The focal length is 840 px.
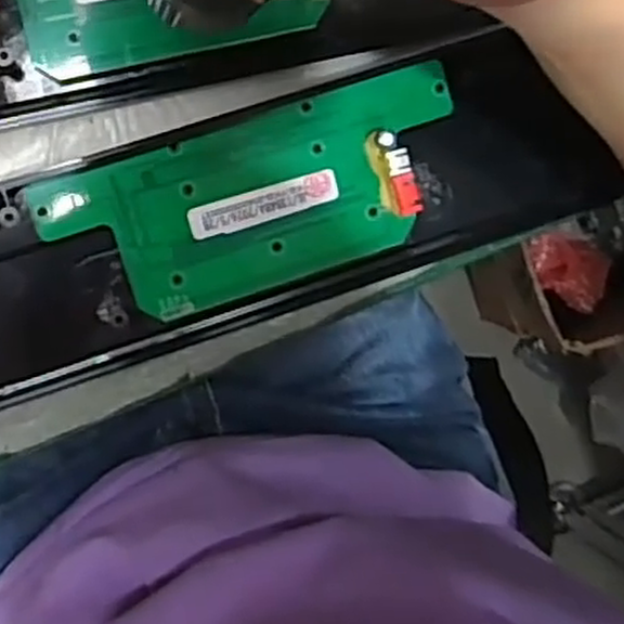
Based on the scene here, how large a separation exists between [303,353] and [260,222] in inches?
7.51

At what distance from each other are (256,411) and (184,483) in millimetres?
63

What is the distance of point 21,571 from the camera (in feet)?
1.345

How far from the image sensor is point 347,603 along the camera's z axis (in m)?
0.302

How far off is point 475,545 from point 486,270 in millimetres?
782

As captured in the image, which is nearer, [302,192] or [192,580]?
[302,192]

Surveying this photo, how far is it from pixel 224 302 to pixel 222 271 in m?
0.010

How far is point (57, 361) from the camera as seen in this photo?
0.264 meters

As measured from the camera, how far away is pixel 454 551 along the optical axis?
13.13 inches

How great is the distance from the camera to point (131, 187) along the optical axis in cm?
25.3

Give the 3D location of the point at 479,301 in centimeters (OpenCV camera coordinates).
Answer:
(21.9, -1.9, 116.2)

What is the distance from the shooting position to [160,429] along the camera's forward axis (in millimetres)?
459

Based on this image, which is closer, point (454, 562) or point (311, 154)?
point (311, 154)

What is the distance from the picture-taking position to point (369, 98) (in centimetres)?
26.7

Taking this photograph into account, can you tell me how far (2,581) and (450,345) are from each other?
28.6cm

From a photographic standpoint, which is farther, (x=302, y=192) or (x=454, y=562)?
(x=454, y=562)

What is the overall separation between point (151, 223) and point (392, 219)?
3.09 inches

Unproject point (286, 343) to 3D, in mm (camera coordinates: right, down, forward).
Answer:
(-15, 15, 447)

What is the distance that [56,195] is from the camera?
0.810 feet

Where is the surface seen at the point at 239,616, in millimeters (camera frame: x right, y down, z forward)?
(-28, 111, 321)

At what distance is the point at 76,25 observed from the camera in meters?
0.244
